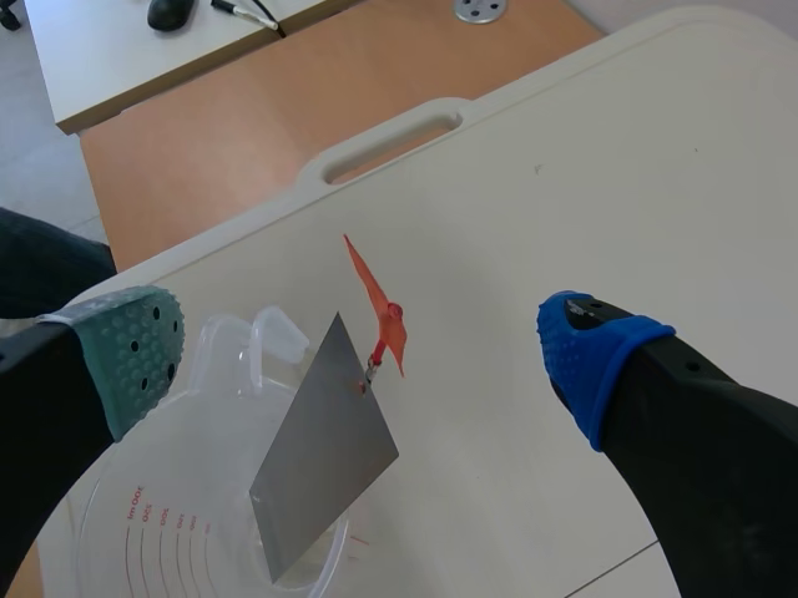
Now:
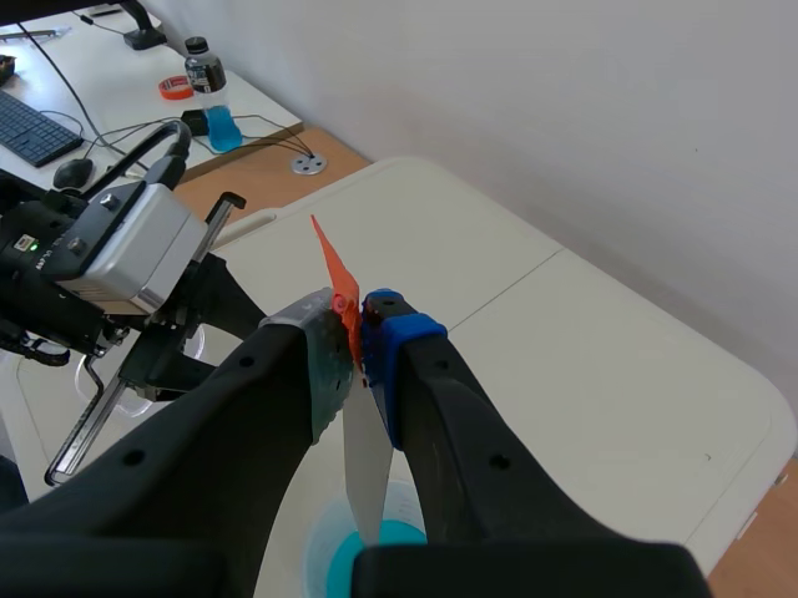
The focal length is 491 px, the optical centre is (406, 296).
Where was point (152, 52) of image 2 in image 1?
out of view
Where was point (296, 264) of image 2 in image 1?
[498, 225]
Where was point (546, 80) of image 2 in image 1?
out of view
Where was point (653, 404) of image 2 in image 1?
out of view
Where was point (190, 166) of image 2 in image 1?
[316, 1]
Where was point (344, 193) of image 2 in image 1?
[588, 80]
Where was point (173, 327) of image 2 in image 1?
out of view
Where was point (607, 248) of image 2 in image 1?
out of view
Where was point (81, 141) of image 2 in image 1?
out of view
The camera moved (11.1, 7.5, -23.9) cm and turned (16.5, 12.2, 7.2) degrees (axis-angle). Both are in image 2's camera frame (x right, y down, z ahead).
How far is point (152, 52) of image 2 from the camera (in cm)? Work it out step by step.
Match in image 1: out of view, so can't triangulate
Estimated depth ≈ 134.9 cm
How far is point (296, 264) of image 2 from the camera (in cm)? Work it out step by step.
Match in image 1: (498, 225)
Lens distortion: small
Corrected for the turn = (498, 225) rotated by (-16.5, -12.2, -7.2) degrees = (391, 363)
Parallax in y = 363 − 264 = 99 px
Pixels from centre = 363 − 296 = 67 px
Depth = (focal length × move down − pixels from centre × move ahead) / parallax = (491 × 7.5 − 67 × (-23.9)) / 99 = (3682.5 − (-1601.3)) / 99 = 5283.8 / 99 = 53.4 cm
